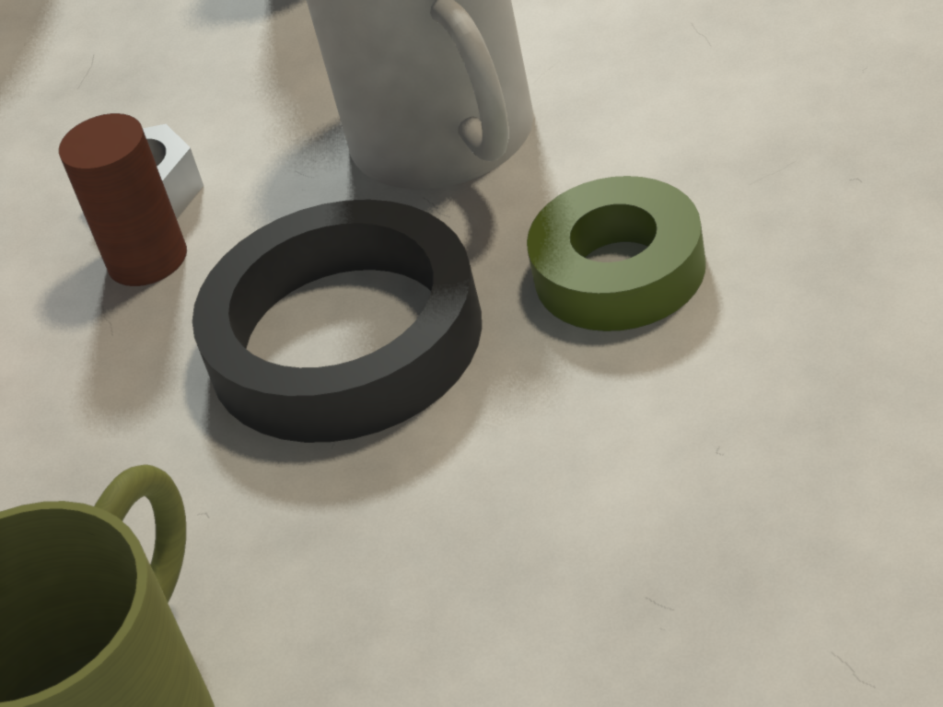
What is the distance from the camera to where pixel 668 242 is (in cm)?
70.1

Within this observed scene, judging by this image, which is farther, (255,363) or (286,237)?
(286,237)

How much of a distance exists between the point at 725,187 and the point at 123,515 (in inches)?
10.93

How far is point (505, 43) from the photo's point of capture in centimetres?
75.6

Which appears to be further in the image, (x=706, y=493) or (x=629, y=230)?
(x=629, y=230)

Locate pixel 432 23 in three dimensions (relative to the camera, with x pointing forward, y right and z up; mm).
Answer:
(725, -15, 123)

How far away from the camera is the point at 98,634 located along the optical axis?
0.625 meters

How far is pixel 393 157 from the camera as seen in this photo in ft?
2.529

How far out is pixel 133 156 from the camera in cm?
73.1

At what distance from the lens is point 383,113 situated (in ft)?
2.479

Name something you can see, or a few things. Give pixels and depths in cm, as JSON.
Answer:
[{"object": "mug", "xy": [425, 86], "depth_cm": 74.3}]

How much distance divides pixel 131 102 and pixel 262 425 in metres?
0.228

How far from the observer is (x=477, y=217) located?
76.0cm

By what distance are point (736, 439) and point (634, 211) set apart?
0.358 feet

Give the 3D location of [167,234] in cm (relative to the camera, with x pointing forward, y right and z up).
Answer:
(76.0, -11.8, 4.6)

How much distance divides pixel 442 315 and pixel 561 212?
6.9 cm

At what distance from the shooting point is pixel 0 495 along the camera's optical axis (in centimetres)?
69.8

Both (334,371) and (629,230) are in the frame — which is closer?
(334,371)
